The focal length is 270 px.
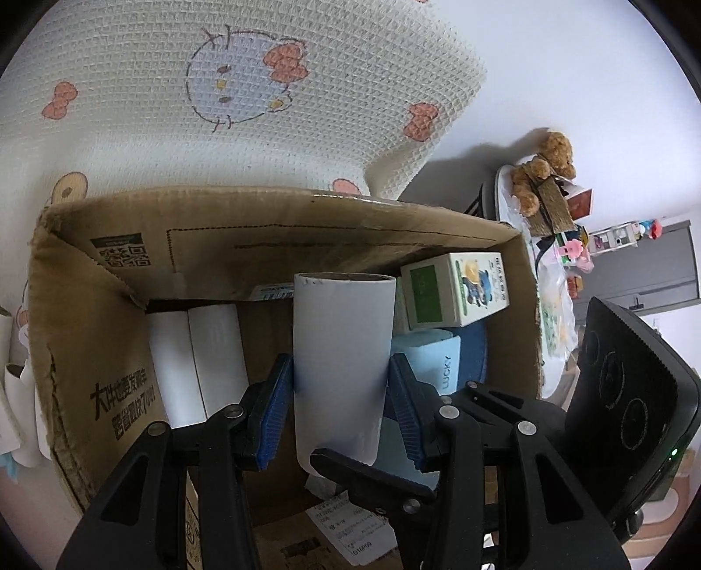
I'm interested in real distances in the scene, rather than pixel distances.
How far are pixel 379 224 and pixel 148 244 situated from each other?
0.10m

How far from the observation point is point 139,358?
0.395 feet

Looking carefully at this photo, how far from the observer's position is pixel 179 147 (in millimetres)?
226

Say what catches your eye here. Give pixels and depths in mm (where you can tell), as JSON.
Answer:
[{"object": "open cardboard box", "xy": [109, 307]}, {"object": "white paper tube", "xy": [342, 324], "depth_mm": 100}, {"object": "pale blue box", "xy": [433, 364], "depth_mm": 169}, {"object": "green-and-white carton", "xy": [455, 289], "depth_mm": 161}, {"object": "teddy bear", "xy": [543, 171], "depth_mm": 452}]

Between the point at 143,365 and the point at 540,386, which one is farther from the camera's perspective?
the point at 540,386

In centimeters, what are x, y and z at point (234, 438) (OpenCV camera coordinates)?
(-3.3, 4.4, 6.7)

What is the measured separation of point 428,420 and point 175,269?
4.66 inches

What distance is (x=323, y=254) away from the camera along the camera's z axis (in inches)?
5.42

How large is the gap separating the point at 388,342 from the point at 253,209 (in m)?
0.07

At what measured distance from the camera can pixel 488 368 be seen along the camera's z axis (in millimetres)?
224

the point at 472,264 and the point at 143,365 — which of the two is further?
the point at 472,264

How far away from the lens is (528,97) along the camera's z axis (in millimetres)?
326

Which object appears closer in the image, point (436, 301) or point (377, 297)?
point (377, 297)

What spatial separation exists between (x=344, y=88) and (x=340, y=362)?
243 mm

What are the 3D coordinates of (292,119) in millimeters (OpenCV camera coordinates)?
(-57, -184, 240)

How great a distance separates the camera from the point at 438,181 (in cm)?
70.8

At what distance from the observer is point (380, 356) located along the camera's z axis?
109mm

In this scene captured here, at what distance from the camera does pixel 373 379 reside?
0.11 m
